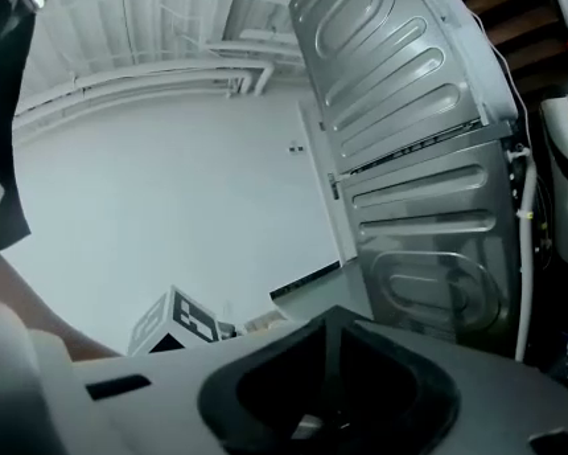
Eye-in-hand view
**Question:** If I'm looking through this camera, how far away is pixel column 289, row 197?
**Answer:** Pixel column 289, row 197 sits about 7.0 ft away.

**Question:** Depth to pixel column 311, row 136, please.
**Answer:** Pixel column 311, row 136 sits about 7.3 ft away.

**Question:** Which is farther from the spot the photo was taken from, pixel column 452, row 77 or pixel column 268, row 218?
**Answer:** It's pixel column 268, row 218.

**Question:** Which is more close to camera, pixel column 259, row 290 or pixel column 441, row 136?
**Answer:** Pixel column 441, row 136, by the look of it.

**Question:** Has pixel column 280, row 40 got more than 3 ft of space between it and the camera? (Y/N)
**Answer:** Y.

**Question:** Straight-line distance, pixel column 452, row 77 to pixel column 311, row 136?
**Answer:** Approximately 7.0 ft.

